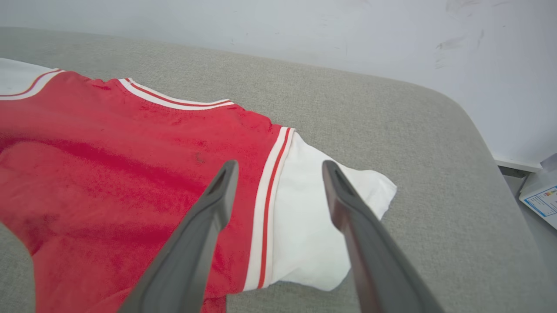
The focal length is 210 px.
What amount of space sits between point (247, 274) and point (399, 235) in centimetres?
14.3

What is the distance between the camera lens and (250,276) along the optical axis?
0.157m

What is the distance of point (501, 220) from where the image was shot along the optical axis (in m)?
0.221

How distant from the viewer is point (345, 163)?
0.780 feet

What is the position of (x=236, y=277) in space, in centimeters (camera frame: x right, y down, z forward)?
(-3.0, 9.1, 15.5)

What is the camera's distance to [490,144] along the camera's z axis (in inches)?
24.23

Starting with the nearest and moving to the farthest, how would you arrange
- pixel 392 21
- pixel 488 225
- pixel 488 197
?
pixel 488 225 < pixel 488 197 < pixel 392 21

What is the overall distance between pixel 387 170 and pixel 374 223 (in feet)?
0.611

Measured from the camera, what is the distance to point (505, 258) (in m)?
0.195

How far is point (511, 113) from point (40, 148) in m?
0.897

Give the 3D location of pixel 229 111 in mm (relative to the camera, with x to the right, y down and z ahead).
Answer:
(-56, -50, 248)

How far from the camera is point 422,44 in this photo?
17.50 inches

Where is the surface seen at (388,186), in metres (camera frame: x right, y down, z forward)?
(0.115, 0.033, 0.219)

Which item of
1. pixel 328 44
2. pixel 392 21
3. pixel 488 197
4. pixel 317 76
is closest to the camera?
pixel 488 197

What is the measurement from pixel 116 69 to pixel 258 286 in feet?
1.132

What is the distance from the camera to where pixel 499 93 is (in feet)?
1.604

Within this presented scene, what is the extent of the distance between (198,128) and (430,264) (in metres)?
0.261

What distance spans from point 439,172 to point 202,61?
372 millimetres

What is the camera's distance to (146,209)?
0.168 m

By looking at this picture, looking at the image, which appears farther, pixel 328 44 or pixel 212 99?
pixel 328 44

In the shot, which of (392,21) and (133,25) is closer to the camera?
(392,21)

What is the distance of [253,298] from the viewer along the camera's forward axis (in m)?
0.159

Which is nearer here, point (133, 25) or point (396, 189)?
point (396, 189)
